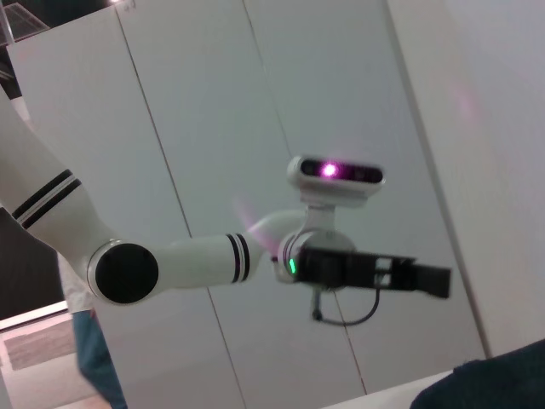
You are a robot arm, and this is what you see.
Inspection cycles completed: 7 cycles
Compute the depth of the surface at (415,337) in camera coordinates.
Answer: 1.53 meters
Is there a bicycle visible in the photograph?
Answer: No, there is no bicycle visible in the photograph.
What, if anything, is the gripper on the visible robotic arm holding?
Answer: The gripper does not appear to be holding anything.
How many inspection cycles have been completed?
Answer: 7 cycles
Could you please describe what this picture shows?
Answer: The picture shows a white robotic arm with dark bands, fitted with a camera and a black gripper, in front of pale panels, with parts of people in dark blue-green clothing at the edges.
